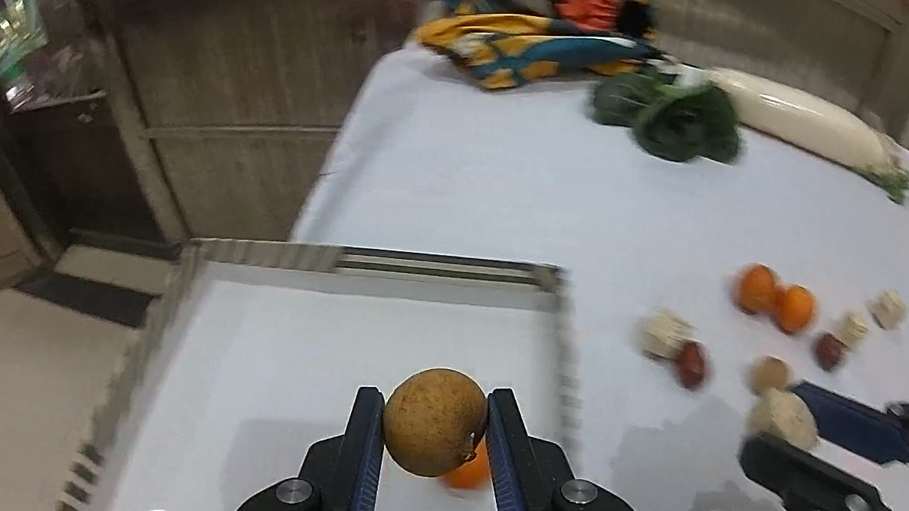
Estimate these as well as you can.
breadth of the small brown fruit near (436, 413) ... 0.9 inches.
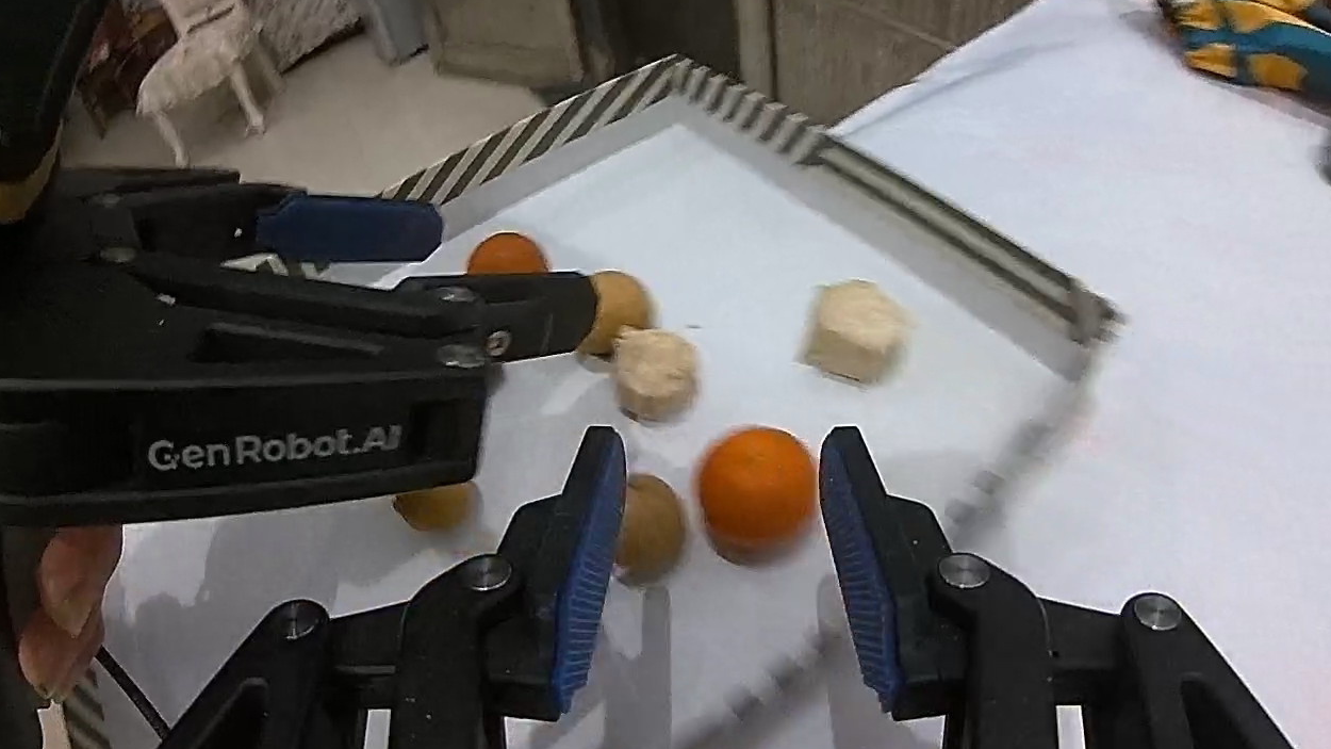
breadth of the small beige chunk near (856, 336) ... 1.2 inches.
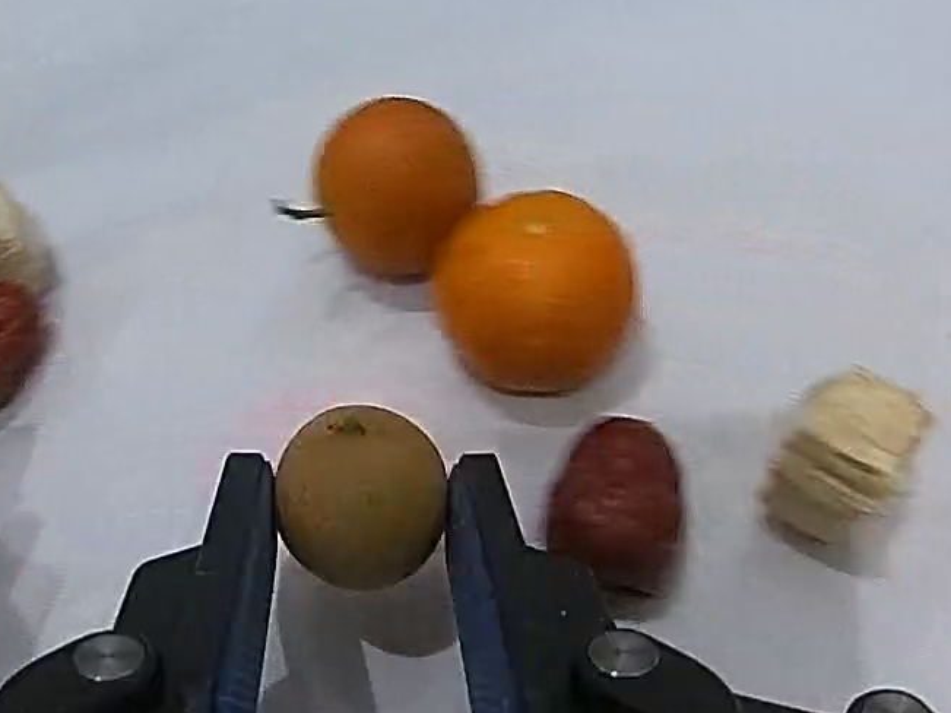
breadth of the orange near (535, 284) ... 1.3 inches.
